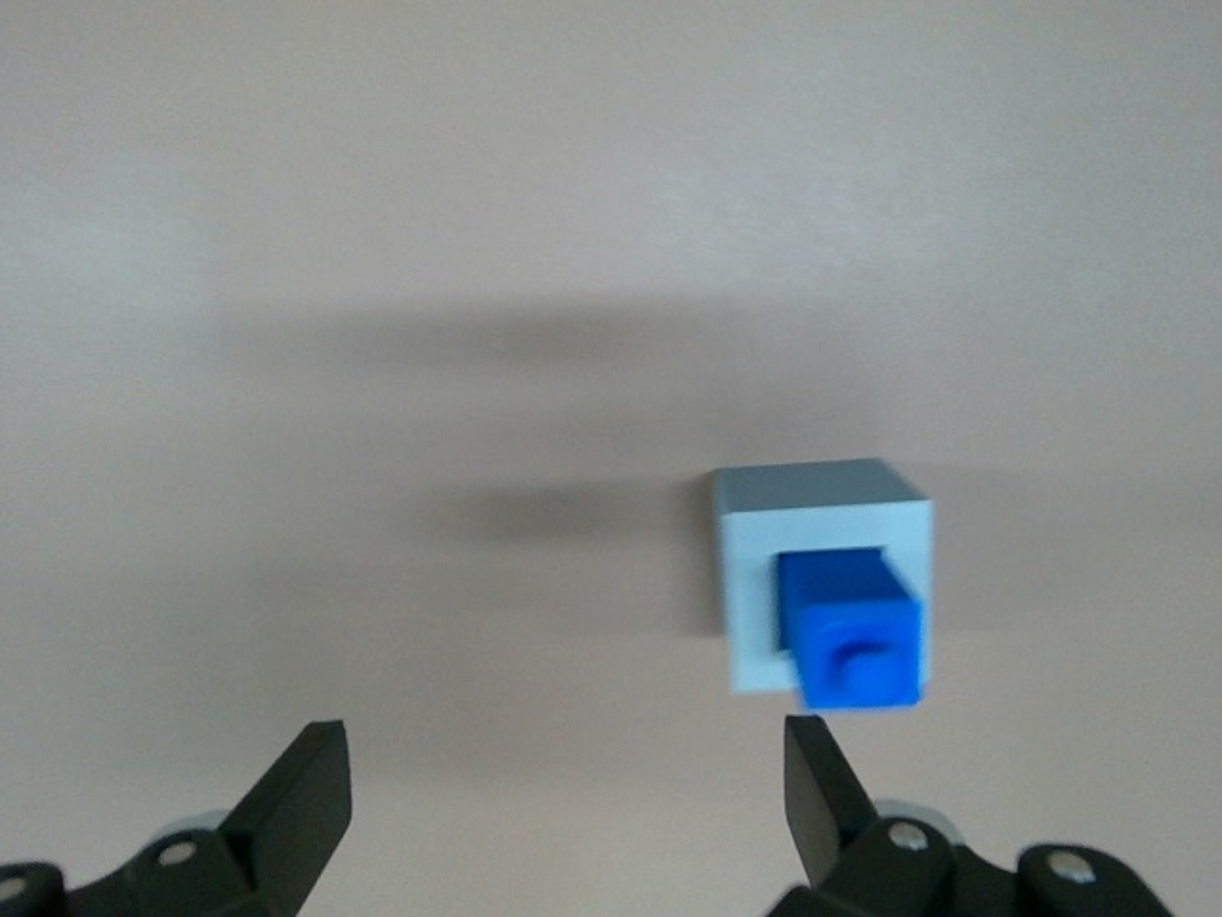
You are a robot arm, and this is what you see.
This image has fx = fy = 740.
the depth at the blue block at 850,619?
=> 0.299 meters
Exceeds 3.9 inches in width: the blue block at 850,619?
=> no
